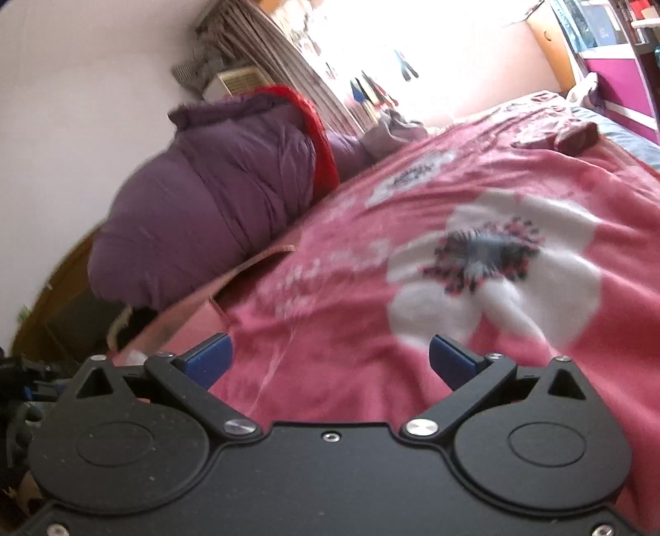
more distant of the surface at x=426, y=342 / the surface at x=287, y=246	surface at x=287, y=246
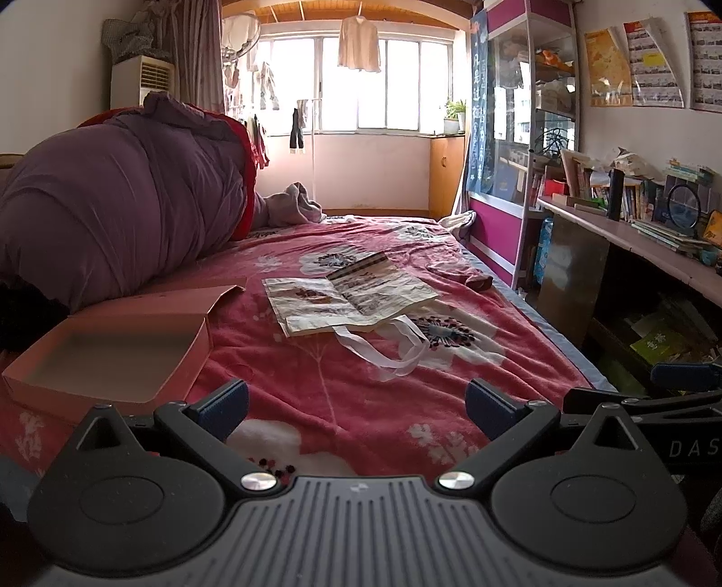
more distant of the surface at x=332, y=54 / the surface at x=205, y=126	surface at x=332, y=54
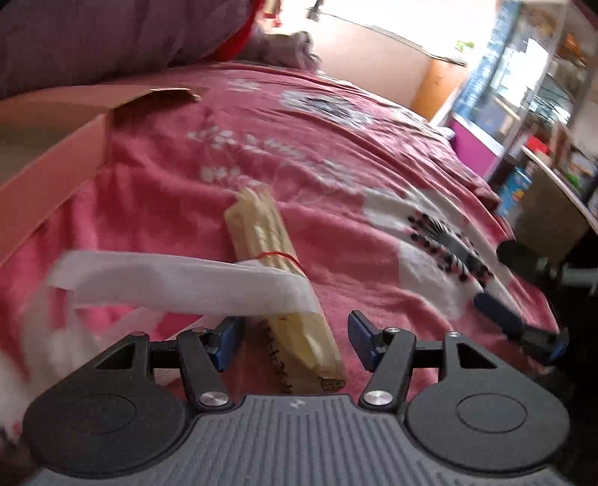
more distant of the surface at x=487, y=99 / the surface at x=117, y=313	surface at x=487, y=99
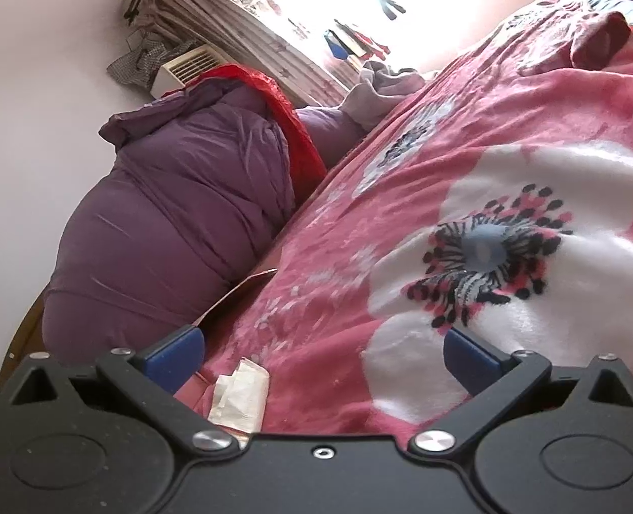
more distant of the surface at x=536, y=74 / the surface at x=266, y=16	surface at x=266, y=16
